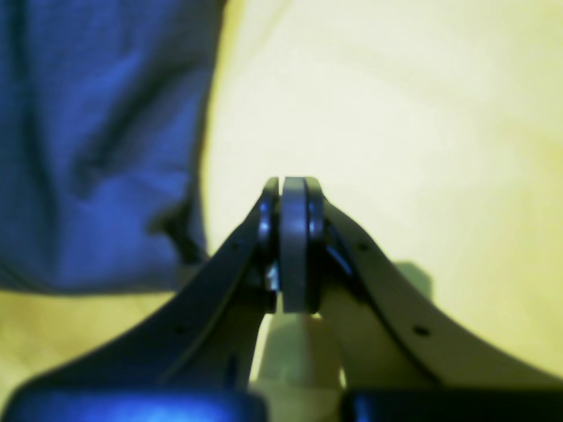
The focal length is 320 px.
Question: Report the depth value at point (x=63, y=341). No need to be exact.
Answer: 17 cm.

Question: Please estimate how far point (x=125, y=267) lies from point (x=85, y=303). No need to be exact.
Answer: 3 cm.

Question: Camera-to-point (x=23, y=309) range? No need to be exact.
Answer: 17 cm.

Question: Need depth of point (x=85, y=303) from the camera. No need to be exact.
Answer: 17 cm.

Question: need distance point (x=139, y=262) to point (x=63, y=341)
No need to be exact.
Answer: 6 cm.

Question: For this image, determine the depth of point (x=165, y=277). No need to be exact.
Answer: 16 cm.

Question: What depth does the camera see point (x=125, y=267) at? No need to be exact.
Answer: 16 cm.

